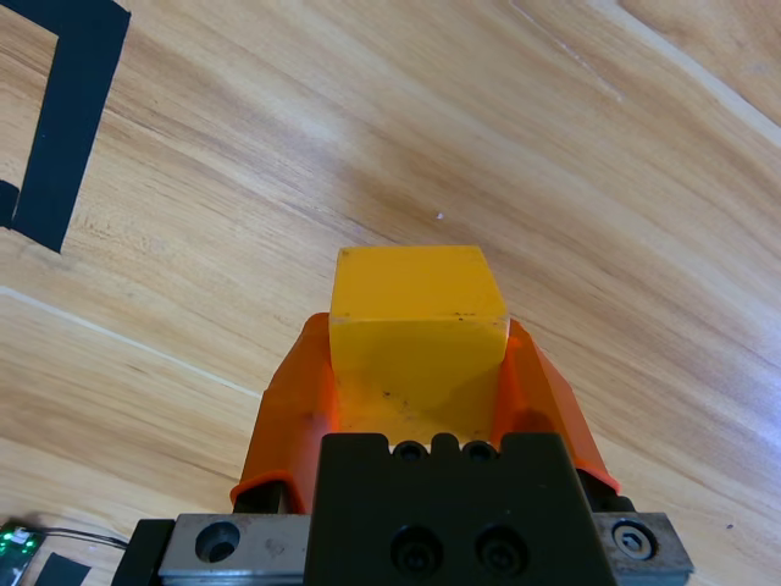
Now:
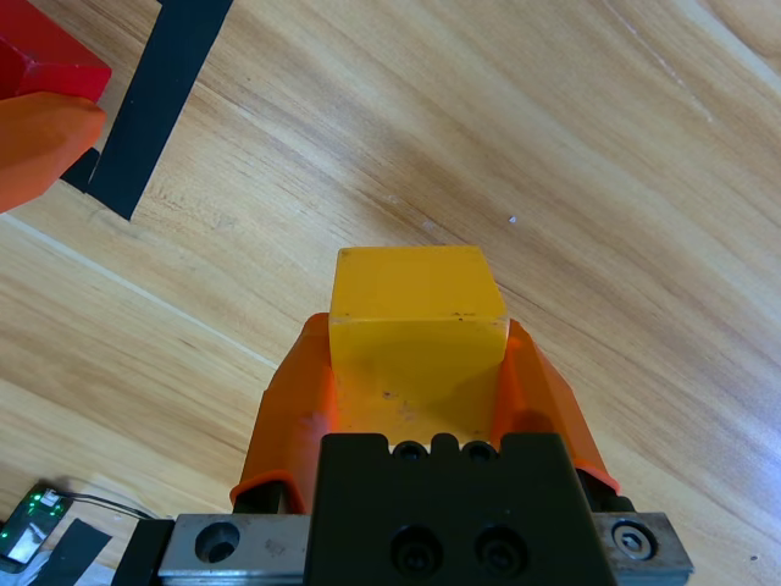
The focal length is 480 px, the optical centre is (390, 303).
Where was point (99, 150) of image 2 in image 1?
[18, 186]
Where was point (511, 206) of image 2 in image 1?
[436, 203]
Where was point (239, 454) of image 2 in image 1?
[205, 473]
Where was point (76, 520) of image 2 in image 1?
[52, 554]
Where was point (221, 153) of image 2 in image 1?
[140, 177]
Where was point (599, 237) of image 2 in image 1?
[528, 225]
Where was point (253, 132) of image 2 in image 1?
[168, 154]
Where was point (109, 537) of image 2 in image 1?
[88, 568]
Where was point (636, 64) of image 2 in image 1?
[538, 50]
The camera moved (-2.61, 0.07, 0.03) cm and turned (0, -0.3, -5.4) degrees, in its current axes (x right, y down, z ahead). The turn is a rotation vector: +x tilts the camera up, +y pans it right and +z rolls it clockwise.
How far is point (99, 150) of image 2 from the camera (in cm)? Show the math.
Match in image 1: (18, 186)
Lens distortion: small
Without the rotation = (18, 186) rotated by (0, 0.3, 5.4) degrees = (35, 152)
Parallax in x = 35 - 99 = -64 px
Pixels from centre = 35 - 390 = -355 px
Depth = (focal length * move right - pixels from centre * move ahead) / parallax = (480 * (-2.61) - (-355) * 0.03) / (-64) = (-1252.8 - (-10.65)) / (-64) = -1242.15 / (-64) = 19.4 cm
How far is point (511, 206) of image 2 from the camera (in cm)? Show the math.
Match in image 1: (436, 203)
Lens distortion: small
Without the rotation = (436, 203) rotated by (0, 0.3, 5.4) degrees = (448, 208)
Parallax in x = 448 - 511 = -63 px
Pixels from centre = 448 - 390 = 58 px
Depth = (focal length * move right - pixels from centre * move ahead) / parallax = (480 * (-2.61) - 58 * 0.03) / (-63) = (-1252.8 - 1.74) / (-63) = -1254.54 / (-63) = 19.9 cm
